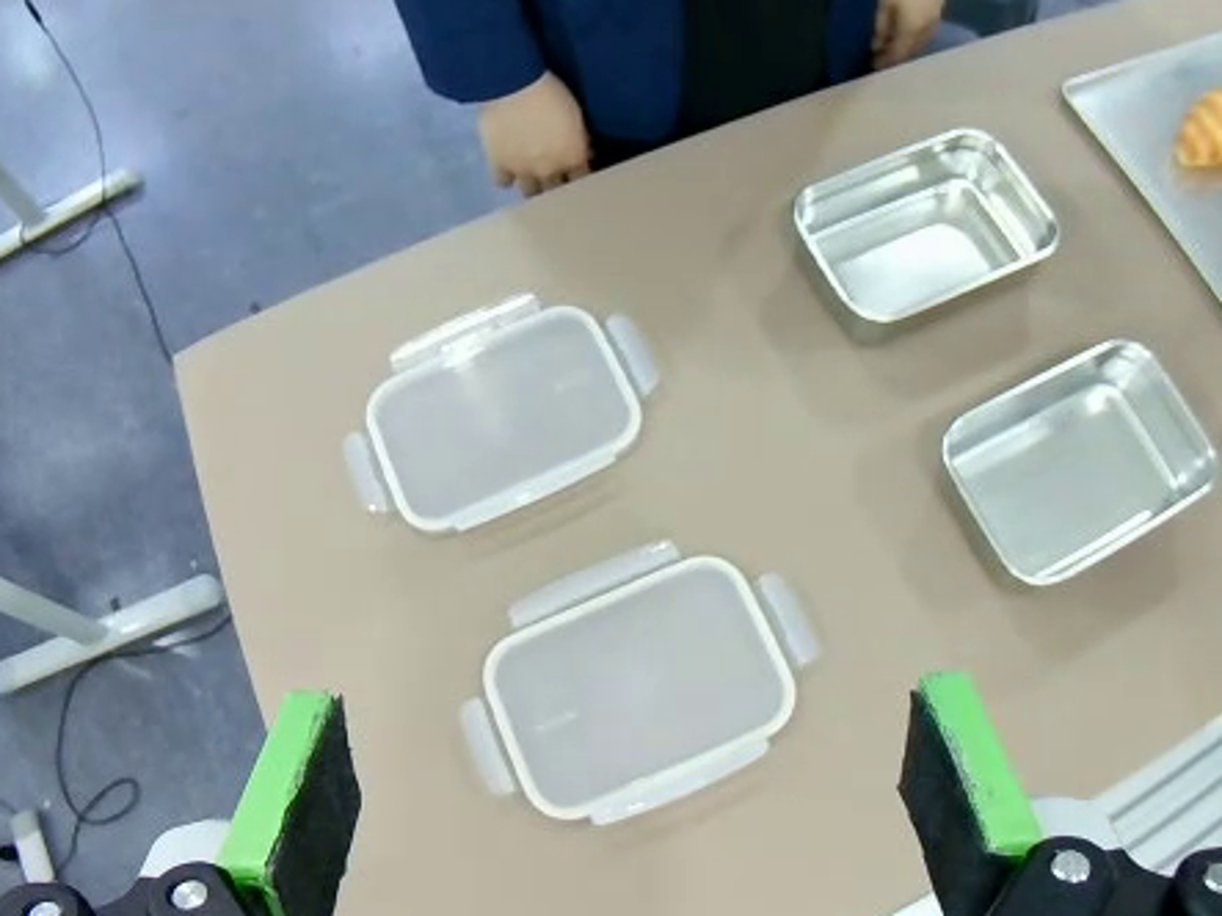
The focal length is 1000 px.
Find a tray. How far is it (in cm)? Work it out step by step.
Position in the image: (911, 230)
Opposite edges: (892, 156), (960, 294)
Size in pixels = sqrt((960 - 892)^2 + (294 - 156)^2) = 154 px
Physical size ≈ 12.1 cm
Distance = focal length * physical size / size in pixels = 1000 * 12.1 / 154 = 78.6 cm
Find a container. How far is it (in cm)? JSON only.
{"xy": [1068, 464], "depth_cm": 67.7}
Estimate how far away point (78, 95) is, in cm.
214.3
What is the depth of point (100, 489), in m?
1.70
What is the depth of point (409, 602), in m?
0.68
